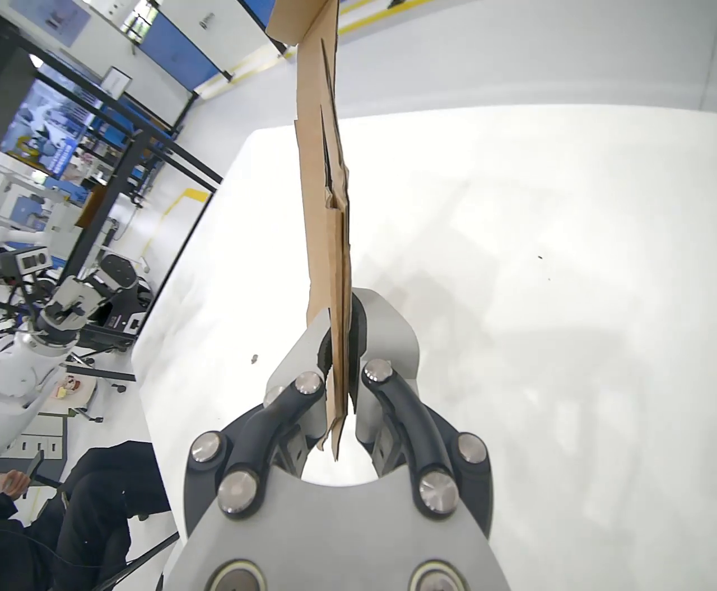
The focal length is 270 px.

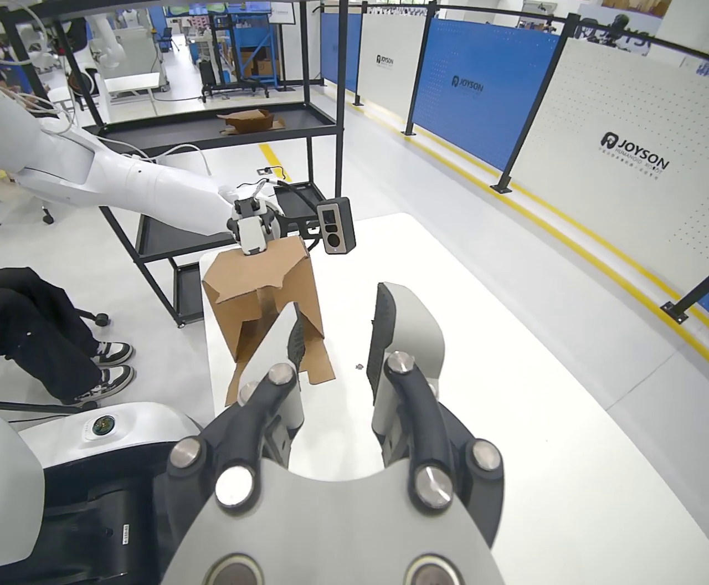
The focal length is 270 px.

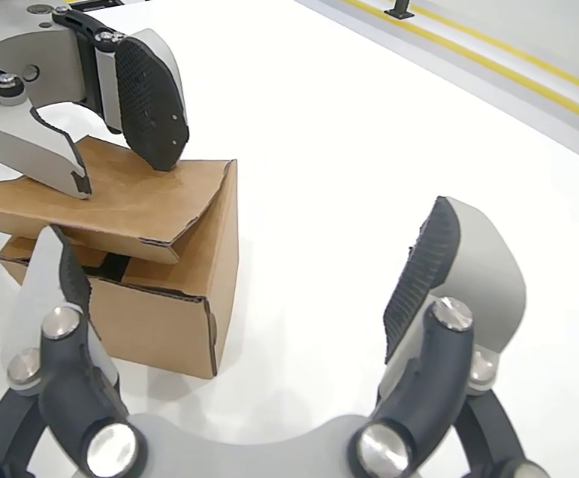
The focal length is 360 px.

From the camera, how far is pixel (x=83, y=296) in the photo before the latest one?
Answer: 1.206 meters.
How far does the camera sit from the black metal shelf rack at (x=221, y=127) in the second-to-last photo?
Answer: 0.880 meters.
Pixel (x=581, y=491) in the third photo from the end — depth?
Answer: 0.137 meters.
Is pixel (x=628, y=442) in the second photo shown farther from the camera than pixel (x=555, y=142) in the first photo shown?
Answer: Yes.
